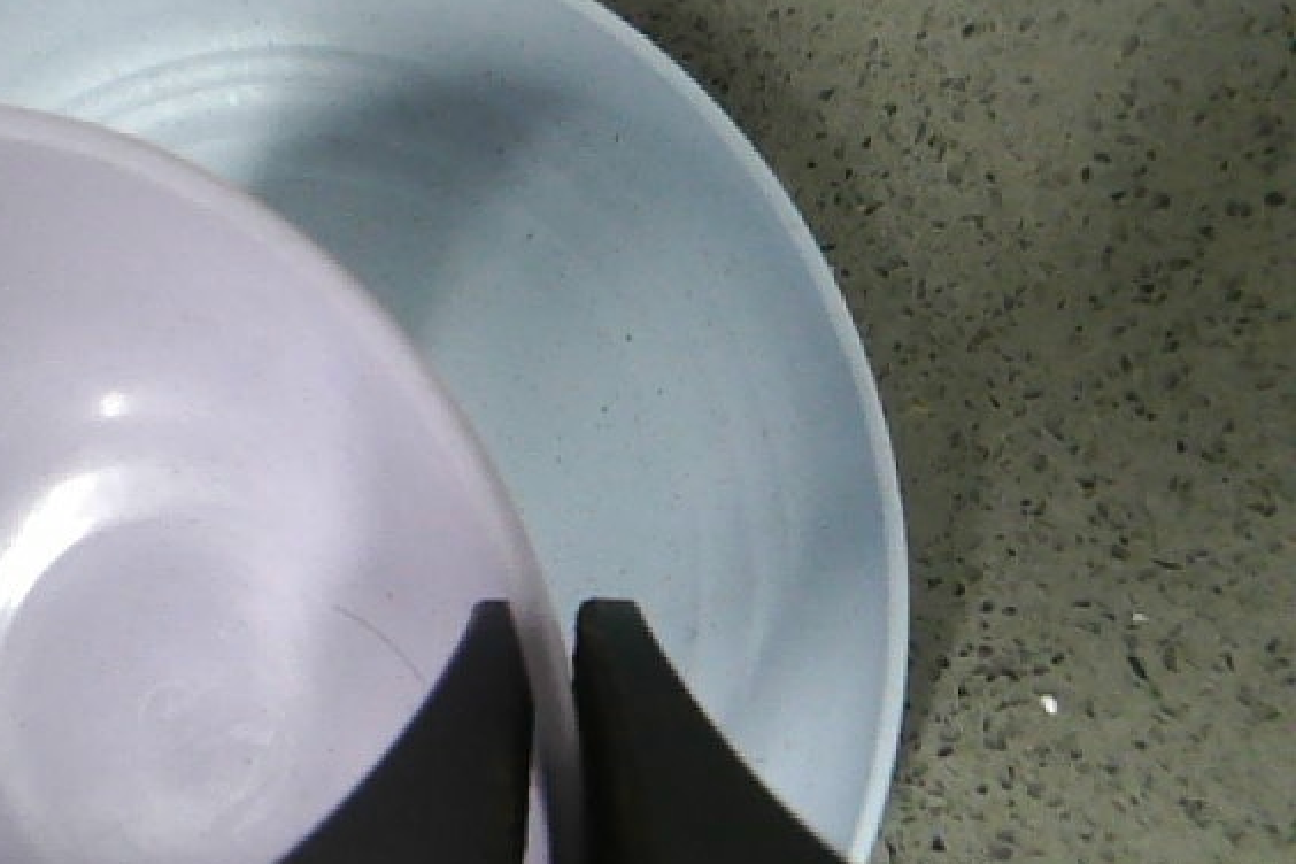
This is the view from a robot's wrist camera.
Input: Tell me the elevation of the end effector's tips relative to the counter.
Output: ~80 mm.
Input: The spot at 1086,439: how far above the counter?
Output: ~0 mm.
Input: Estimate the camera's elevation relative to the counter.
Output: ~202 mm.
